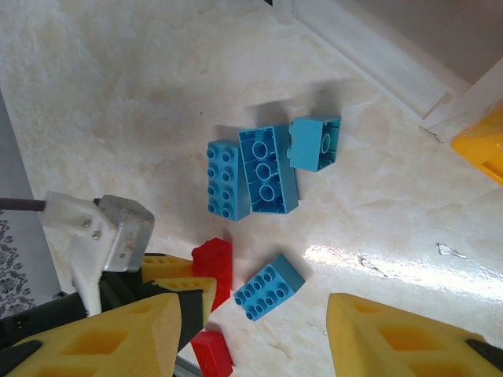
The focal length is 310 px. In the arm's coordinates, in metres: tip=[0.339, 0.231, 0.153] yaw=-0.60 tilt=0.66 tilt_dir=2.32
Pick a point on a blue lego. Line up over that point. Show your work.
Blue lego: at (315, 133)
Spot straight below the gripper: (383, 191)
Gap right in the picture ≈ -0.035 m
Gap up in the picture ≈ 0.039 m
Picture right, in the arm's axes = (cos(yaw), sin(yaw)) = (cos(-0.60), sin(-0.60)) = (0.825, -0.565)
Picture up, in the arm's axes = (-sin(yaw), cos(yaw)) = (0.565, 0.825)
Move = gap right × picture right + gap up × picture up = -0.035 × (0.825, -0.565) + 0.039 × (0.565, 0.825) = (-0.007, 0.052) m
Goal = tip + move = (0.339, 0.231) + (-0.007, 0.052) = (0.332, 0.283) m
Distance to move = √((-0.007)² + 0.052²) = 0.052 m
Lined up before the move (within 0.02 m)? 0.052 ≥ 0.02, so no
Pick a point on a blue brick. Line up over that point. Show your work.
Blue brick: at (277, 283)
Spot straight below the gripper: (383, 191)
Gap right in the picture ≈ -0.067 m
Gap up in the picture ≈ -0.086 m
Picture right, in the arm's axes = (cos(yaw), sin(yaw)) = (cos(-0.60), sin(-0.60)) = (0.825, -0.565)
Picture up, in the arm's axes = (-sin(yaw), cos(yaw)) = (0.565, 0.825)
Move = gap right × picture right + gap up × picture up = -0.067 × (0.825, -0.565) + (-0.086) × (0.565, 0.825) = (-0.104, -0.033) m
Goal = tip + move = (0.339, 0.231) + (-0.104, -0.033) = (0.235, 0.198) m
Distance to move = √((-0.104)² + (-0.033)²) = 0.109 m
Lined up before the move (within 0.02 m)? 0.109 ≥ 0.02, so no
